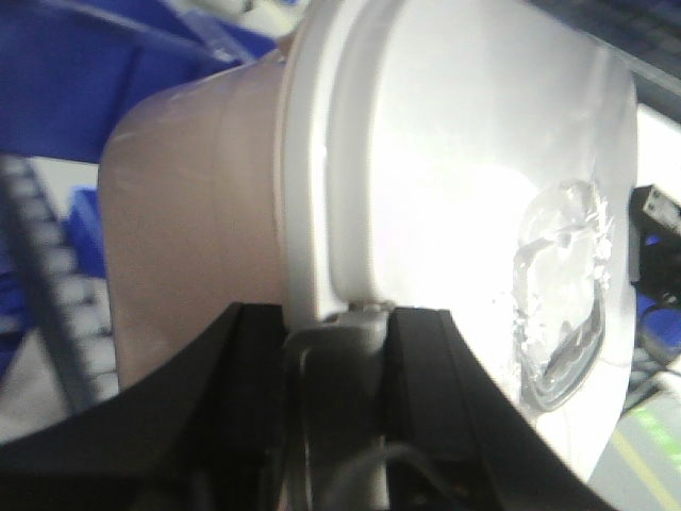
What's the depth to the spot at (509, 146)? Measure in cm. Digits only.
16.0
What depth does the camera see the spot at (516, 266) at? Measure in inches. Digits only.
6.6
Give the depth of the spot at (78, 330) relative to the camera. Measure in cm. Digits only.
41.0
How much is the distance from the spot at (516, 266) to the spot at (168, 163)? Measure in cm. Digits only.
11.3
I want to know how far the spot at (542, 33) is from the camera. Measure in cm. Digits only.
16.9
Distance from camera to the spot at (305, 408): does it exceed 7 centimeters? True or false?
true
